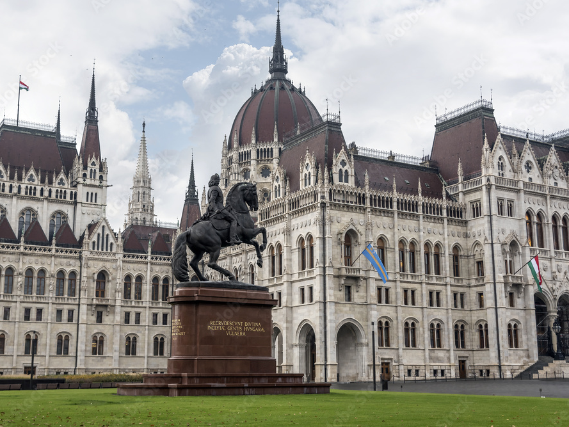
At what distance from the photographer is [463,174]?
247ft

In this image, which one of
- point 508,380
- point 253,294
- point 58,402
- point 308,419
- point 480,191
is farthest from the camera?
point 480,191

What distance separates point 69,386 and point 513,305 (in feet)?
147

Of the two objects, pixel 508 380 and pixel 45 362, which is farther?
pixel 45 362

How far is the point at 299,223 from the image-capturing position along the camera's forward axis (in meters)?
68.4

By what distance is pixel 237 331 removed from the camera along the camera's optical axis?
31.7m

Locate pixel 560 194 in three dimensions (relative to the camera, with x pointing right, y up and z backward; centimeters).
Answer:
(2891, 201, -7582)

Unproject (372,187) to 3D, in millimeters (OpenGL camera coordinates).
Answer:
(8606, 2512, -70929)

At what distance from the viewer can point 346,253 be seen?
219 feet

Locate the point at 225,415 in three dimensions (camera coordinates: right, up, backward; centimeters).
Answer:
(-174, -599, -2135)

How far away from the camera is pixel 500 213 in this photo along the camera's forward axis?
71718 mm

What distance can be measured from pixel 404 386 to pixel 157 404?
28.8 m

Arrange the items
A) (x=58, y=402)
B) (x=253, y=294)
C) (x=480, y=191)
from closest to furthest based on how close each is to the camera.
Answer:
(x=58, y=402)
(x=253, y=294)
(x=480, y=191)

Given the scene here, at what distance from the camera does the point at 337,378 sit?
62627 millimetres

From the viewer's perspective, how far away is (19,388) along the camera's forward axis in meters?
41.0

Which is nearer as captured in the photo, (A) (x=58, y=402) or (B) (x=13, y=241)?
(A) (x=58, y=402)

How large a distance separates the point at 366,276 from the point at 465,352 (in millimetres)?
13451

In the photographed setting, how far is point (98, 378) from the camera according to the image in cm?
5364

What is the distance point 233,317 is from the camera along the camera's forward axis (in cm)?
3186

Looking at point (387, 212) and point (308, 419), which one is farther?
point (387, 212)

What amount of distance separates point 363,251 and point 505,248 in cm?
1563

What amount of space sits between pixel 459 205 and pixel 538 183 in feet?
29.9

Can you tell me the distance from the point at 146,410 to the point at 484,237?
53.2 metres
